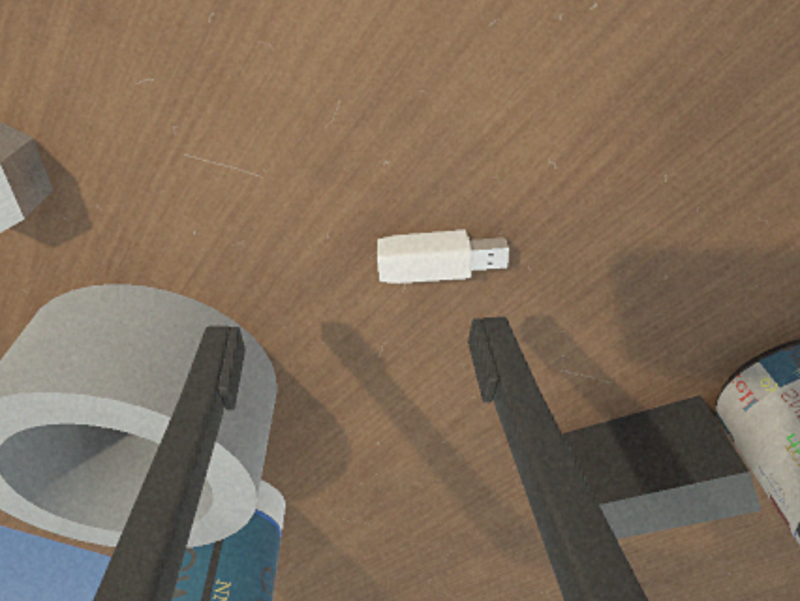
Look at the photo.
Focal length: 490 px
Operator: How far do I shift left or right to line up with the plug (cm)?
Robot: About 2.7 cm right.
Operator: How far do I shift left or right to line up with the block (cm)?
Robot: About 12.5 cm right.
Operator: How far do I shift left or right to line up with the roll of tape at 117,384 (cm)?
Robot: About 7.3 cm left.
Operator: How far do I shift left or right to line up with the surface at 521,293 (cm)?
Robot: About 6.1 cm right.
